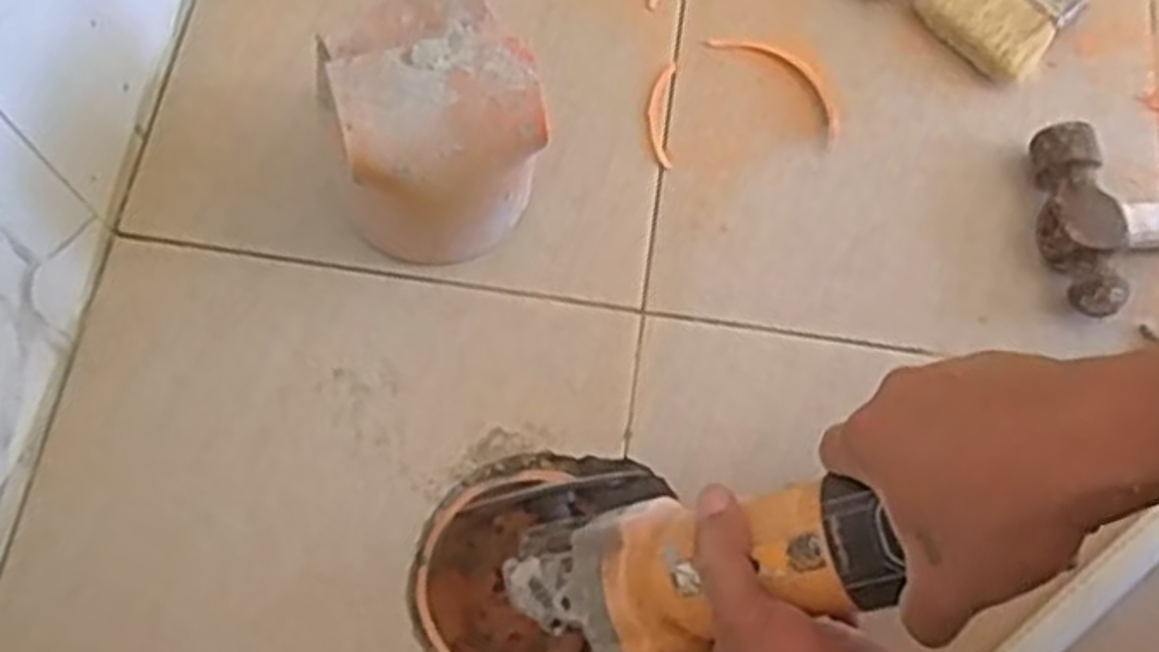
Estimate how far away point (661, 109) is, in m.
0.638
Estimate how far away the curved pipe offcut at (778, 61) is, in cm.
65.2
